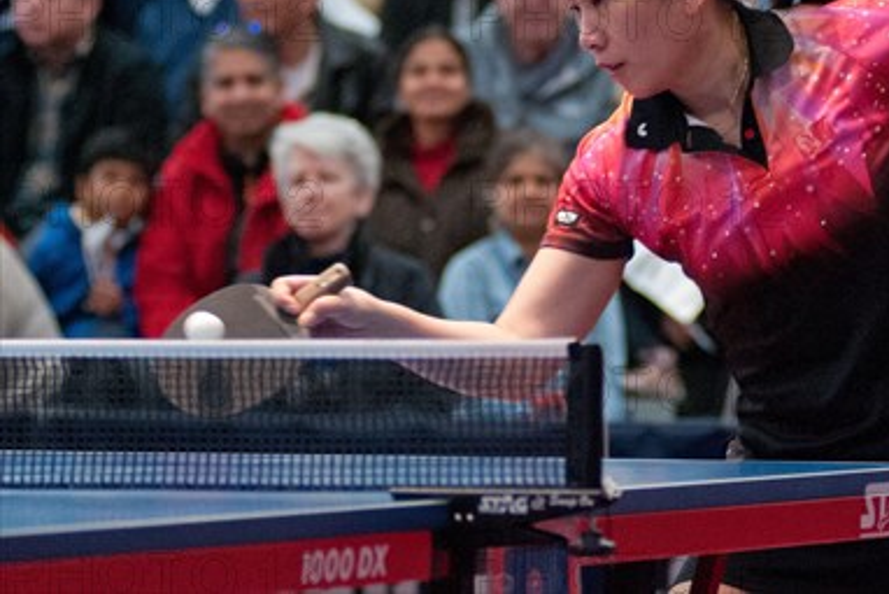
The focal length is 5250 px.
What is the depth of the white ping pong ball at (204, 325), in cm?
825.8
